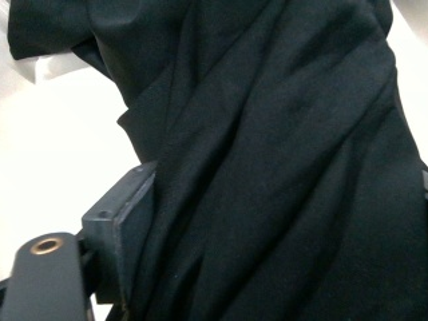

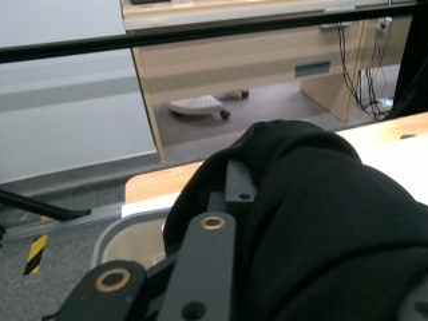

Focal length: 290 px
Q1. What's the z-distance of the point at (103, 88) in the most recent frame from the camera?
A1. 52.2 inches

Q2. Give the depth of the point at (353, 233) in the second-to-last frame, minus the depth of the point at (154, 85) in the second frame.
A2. -52.6 inches

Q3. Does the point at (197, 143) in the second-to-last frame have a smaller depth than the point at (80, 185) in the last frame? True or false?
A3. True

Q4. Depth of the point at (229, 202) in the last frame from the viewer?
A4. 3.7 inches

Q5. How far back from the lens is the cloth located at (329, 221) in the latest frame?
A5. 2.5 inches

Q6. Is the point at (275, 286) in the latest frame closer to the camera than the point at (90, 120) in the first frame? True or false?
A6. True

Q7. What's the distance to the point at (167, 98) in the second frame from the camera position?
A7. 57.3 inches

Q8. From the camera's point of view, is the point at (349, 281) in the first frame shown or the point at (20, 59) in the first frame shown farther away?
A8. The point at (20, 59) in the first frame shown

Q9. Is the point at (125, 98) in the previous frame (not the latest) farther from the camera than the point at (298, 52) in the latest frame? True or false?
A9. False

